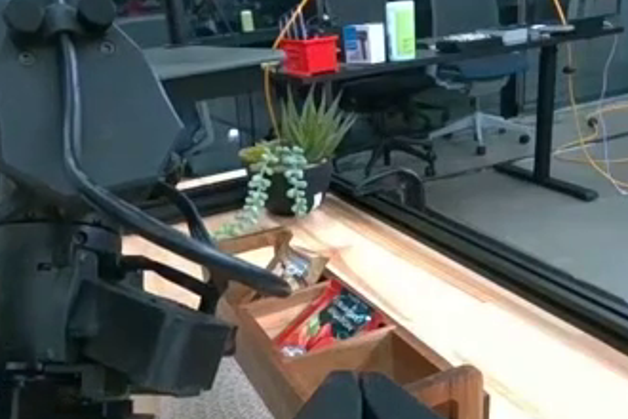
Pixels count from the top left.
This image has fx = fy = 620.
The distance between the camera and the wooden tray located at 364,343 comes out to 35 cm.
